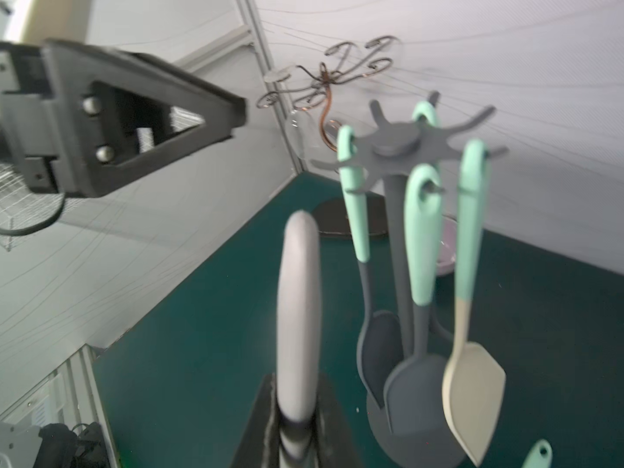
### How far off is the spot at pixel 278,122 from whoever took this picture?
About 82.7 centimetres

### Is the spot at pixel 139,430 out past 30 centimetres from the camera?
Yep

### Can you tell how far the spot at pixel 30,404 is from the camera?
About 60.6 centimetres

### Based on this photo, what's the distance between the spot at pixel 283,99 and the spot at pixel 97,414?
About 78.7 centimetres

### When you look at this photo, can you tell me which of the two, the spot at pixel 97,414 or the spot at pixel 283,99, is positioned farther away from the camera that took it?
The spot at pixel 283,99

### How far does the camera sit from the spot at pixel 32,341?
About 61.1 centimetres

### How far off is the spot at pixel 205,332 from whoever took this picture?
About 61.8 centimetres

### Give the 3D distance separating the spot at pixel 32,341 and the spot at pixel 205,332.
About 39.0 centimetres

